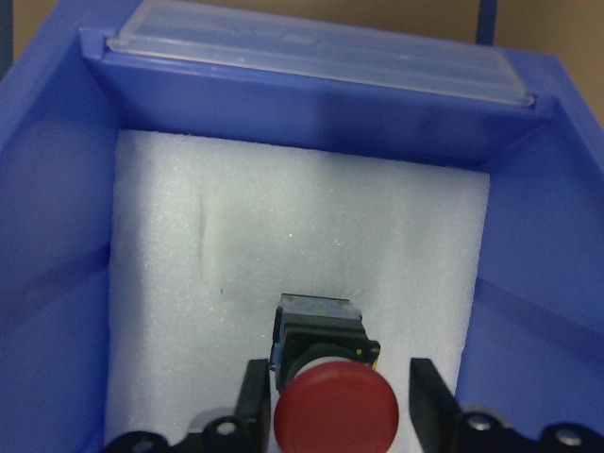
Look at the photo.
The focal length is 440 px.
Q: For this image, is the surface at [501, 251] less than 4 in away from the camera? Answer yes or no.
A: no
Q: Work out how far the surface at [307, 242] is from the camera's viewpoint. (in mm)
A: approximately 205 mm
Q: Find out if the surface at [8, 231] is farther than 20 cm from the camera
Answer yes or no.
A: no
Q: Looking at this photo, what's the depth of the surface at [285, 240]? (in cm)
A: approximately 20.4 cm
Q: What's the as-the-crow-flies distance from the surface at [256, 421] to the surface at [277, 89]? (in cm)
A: approximately 11.1 cm
